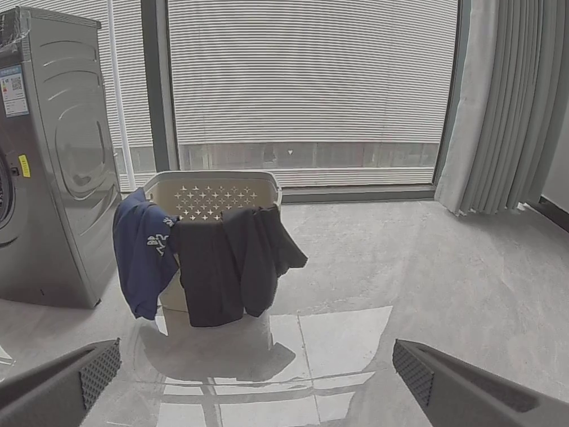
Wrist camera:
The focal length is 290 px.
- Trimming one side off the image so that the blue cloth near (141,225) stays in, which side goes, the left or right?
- Right.
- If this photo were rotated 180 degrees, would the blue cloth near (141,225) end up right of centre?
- Yes.
